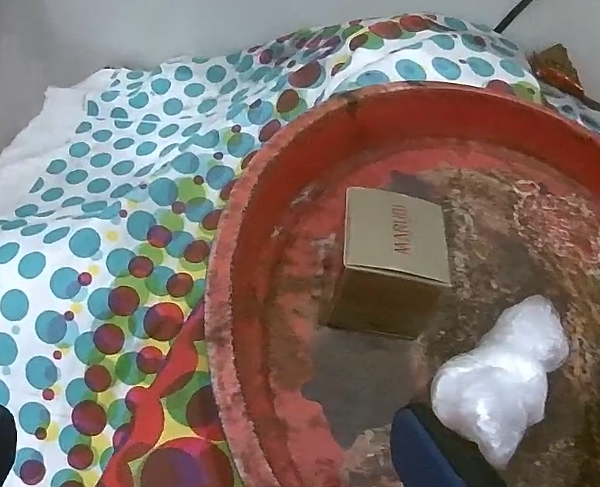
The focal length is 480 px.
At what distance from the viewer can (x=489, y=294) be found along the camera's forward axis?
234 mm

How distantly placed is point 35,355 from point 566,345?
32.9cm

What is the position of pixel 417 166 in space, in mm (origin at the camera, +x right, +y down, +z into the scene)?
(74, -48, 290)

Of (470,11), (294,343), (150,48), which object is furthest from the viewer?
(150,48)

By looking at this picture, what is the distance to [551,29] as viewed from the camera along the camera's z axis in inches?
15.51

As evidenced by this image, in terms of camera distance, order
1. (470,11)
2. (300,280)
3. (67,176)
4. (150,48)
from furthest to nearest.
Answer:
(150,48), (67,176), (470,11), (300,280)

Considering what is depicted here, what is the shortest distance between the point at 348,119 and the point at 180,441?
18.9cm

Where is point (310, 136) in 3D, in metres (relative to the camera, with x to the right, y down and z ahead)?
(0.006, -0.055, 0.245)

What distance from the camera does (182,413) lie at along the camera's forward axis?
0.174 metres

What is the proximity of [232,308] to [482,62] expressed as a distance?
1.024ft

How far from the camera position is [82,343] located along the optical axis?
0.312 metres

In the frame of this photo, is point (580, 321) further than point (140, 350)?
No

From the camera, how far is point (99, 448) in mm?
291

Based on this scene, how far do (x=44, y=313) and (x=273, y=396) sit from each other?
0.705 ft

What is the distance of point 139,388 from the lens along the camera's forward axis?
31.4 cm

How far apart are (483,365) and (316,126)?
5.70 inches

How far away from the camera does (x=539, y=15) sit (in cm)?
39.0

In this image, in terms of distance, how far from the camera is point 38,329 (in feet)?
1.000

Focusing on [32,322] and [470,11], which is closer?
[32,322]

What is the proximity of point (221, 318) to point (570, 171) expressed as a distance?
0.918 ft

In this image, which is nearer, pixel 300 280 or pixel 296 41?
pixel 300 280

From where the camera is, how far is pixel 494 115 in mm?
301

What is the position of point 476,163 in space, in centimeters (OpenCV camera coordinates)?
(12.0, -5.4, 30.2)
